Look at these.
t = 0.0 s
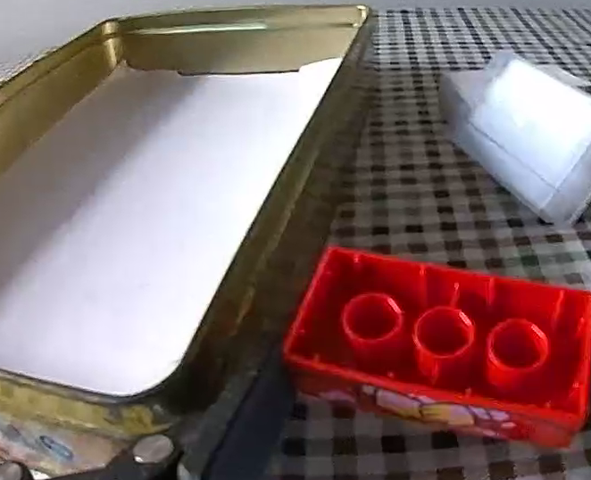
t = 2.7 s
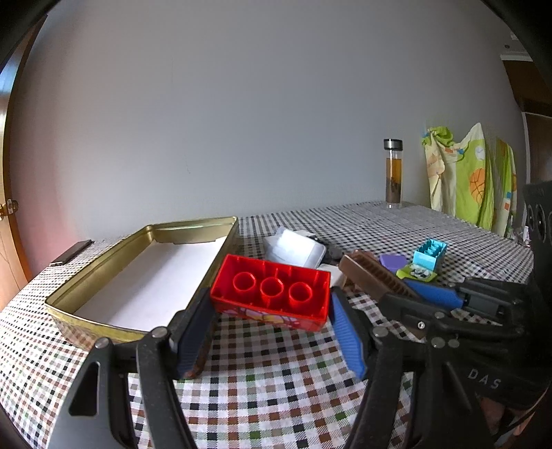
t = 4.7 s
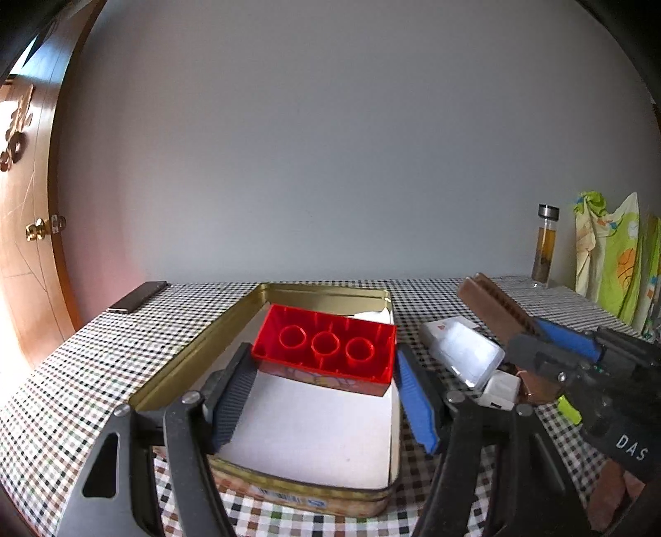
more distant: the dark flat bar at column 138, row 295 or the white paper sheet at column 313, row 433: the dark flat bar
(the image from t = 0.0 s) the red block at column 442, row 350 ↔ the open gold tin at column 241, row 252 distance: 0.052 m
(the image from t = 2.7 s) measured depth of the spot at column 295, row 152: 0.549 m
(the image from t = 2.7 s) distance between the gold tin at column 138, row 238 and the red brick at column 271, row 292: 0.332 m
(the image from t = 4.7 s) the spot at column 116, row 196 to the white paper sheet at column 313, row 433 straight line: 0.710 m
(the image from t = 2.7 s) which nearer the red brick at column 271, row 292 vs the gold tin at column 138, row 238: the red brick
